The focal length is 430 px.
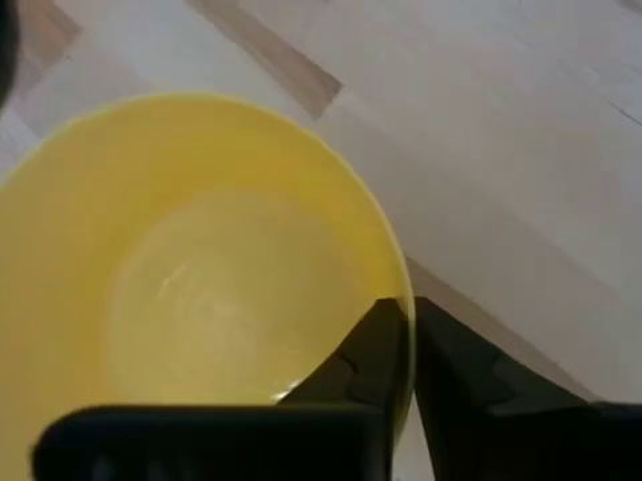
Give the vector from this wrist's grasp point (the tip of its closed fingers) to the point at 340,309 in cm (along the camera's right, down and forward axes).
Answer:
(-1.6, 0.1, 2.6)

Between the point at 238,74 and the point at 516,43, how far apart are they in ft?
0.32

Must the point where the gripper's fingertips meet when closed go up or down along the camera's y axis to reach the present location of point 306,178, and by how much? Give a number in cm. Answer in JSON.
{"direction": "up", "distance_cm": 3.8}

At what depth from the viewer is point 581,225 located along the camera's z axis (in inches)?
4.98

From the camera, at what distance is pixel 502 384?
0.06m

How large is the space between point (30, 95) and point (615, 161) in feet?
0.70

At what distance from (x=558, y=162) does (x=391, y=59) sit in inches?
2.59

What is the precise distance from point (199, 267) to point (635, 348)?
0.448 feet

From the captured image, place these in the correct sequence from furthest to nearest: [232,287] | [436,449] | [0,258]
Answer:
[232,287] → [0,258] → [436,449]

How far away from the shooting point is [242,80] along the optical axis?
0.16 meters

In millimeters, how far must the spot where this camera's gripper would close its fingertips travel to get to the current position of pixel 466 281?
35

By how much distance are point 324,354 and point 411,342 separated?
0.149 feet

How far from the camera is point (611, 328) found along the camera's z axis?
0.397 ft

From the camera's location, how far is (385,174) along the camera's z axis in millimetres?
143

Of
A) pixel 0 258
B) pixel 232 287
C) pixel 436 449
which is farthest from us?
pixel 232 287

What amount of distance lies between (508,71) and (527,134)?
0.02 meters

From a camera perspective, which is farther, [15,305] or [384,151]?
[384,151]

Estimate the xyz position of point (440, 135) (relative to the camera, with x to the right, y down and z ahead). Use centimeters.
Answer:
(4.0, -3.5, 14.1)

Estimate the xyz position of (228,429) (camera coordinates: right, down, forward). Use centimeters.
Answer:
(-0.7, 1.5, 3.6)

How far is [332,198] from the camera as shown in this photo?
126 millimetres

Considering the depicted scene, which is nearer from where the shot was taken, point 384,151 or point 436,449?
point 436,449

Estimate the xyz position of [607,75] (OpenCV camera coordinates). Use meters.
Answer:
(0.092, -0.053, 0.130)

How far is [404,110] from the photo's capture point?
14.5 cm

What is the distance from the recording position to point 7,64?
0.608 ft

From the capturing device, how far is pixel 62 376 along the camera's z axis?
130 millimetres

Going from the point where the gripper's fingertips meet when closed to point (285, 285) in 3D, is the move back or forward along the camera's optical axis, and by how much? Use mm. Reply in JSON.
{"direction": "forward", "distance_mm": 30}

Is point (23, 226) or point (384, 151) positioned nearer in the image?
point (23, 226)
